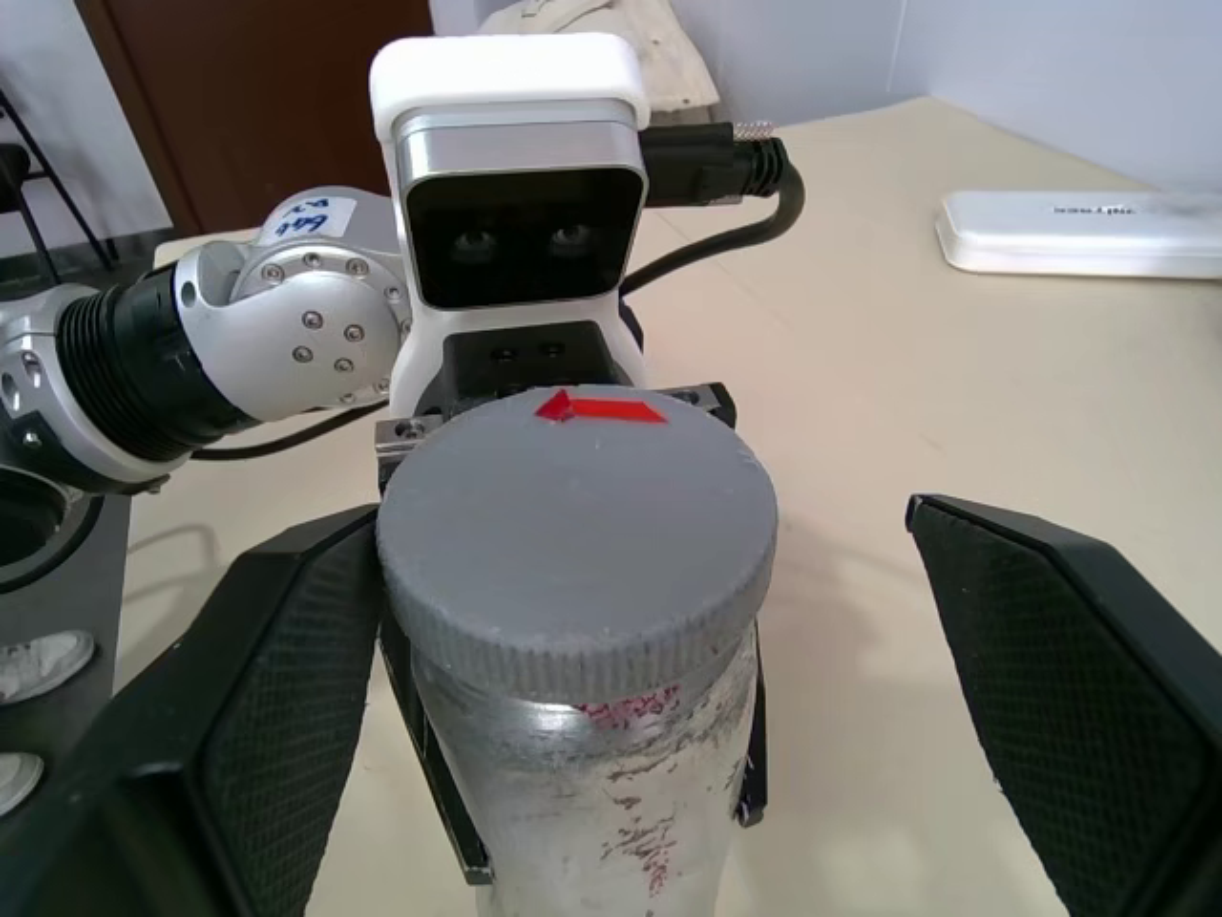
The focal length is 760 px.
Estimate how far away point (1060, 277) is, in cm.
51.9
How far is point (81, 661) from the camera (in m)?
1.213
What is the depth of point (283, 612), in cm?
6.8
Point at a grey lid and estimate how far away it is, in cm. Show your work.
Position in the image: (575, 562)
Opposite edges: (379, 544), (774, 544)
Apparent span = 774 - 379 = 395 px
True span: about 4.4 cm
Depth = focal length * true span / apparent span = 760 * 4.4 / 395 = 8.5 cm
